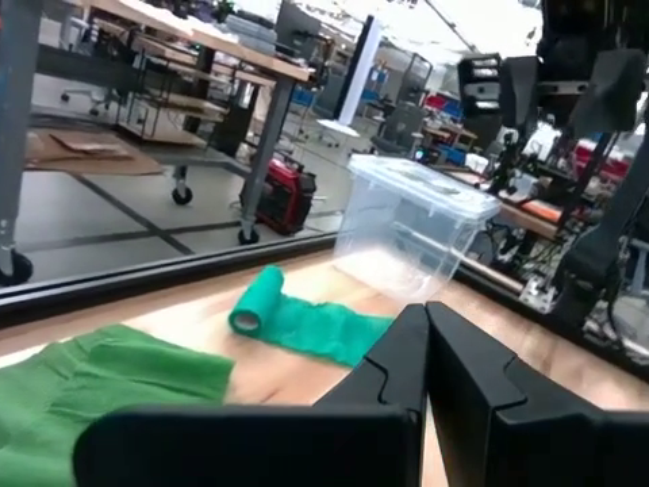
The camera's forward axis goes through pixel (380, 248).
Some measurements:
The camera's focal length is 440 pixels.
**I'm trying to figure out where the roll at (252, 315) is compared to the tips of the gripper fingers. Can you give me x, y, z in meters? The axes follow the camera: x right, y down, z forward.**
(-0.134, 0.048, 0.315)

